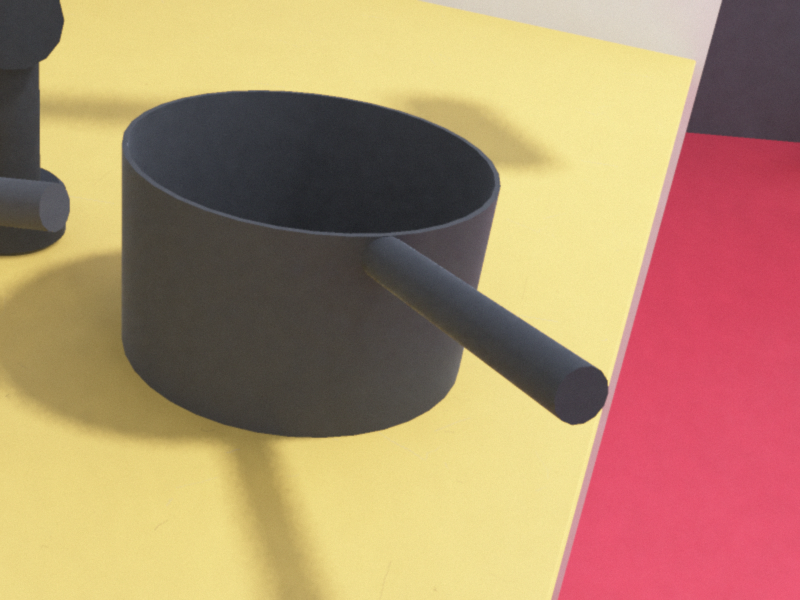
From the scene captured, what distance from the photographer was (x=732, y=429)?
228.2cm

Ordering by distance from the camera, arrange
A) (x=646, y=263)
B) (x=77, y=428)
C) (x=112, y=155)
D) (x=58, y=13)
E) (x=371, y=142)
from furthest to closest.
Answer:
(x=646, y=263)
(x=112, y=155)
(x=371, y=142)
(x=58, y=13)
(x=77, y=428)

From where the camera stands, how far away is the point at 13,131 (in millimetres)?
673

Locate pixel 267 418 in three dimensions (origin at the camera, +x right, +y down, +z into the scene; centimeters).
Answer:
(-6.6, 5.9, 56.8)

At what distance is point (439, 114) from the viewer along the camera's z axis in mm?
1049

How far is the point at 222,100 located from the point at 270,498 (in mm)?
256

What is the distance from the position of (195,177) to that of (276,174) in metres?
0.054

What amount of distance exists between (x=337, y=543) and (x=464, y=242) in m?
0.159

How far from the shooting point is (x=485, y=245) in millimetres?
597

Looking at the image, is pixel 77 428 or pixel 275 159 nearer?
pixel 77 428

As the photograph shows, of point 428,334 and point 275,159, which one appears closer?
point 428,334

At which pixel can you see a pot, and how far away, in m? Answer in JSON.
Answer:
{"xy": [314, 295], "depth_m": 0.533}

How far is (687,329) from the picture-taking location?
2639mm

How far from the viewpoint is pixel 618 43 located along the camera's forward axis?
137.8 cm

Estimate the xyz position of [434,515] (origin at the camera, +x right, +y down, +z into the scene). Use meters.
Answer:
(0.016, 0.101, 0.535)

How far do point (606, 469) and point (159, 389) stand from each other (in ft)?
5.292

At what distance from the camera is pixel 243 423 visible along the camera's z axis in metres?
0.571

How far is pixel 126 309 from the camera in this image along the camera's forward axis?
0.602 m
